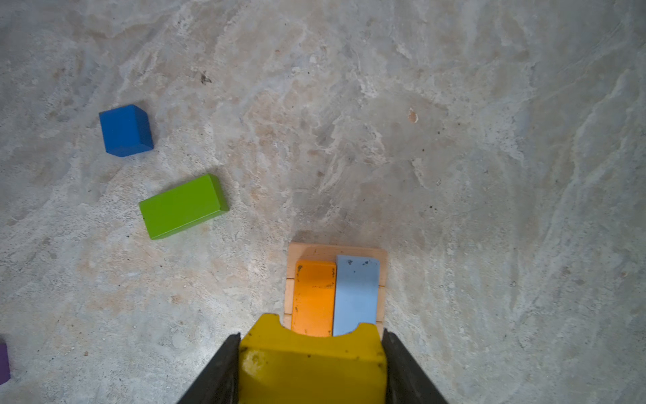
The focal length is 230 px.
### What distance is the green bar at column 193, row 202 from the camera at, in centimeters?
approx. 17.5 centimeters

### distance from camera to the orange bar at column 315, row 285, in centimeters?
approx. 15.8 centimeters

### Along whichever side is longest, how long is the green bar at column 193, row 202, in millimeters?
approx. 63 millimeters

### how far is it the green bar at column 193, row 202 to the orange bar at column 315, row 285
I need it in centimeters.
approx. 10.9 centimeters

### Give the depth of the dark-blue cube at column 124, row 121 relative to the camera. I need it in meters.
approx. 0.178 meters

